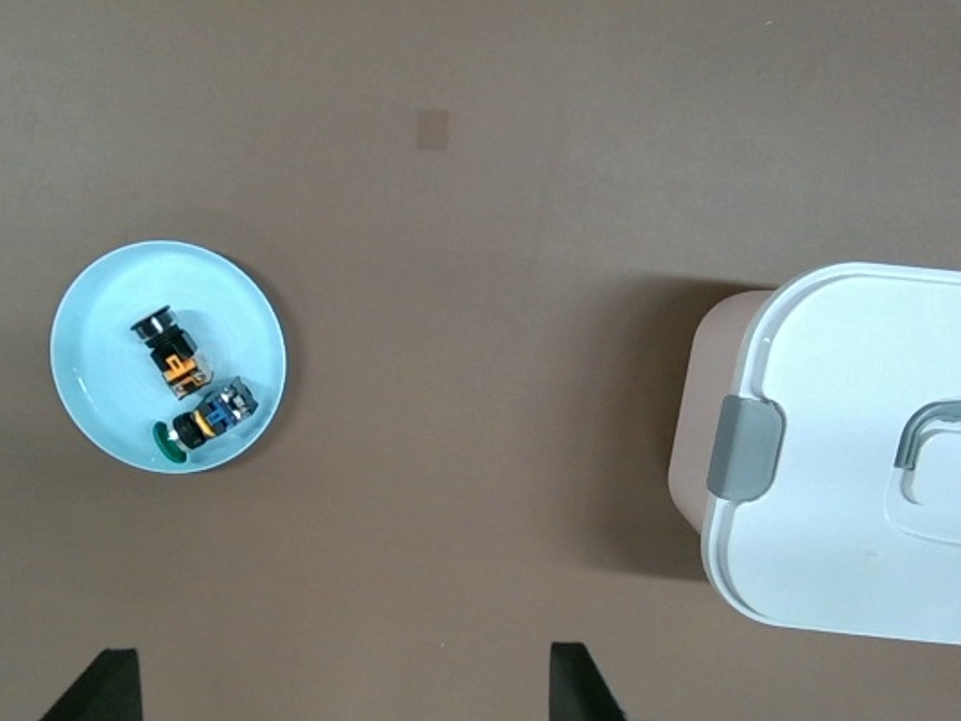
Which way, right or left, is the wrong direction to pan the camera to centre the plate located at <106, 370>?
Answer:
right
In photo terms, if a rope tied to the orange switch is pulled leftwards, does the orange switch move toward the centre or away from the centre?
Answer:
away from the centre
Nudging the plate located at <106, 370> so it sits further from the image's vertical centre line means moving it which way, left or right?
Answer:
left
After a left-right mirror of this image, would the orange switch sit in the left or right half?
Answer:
right
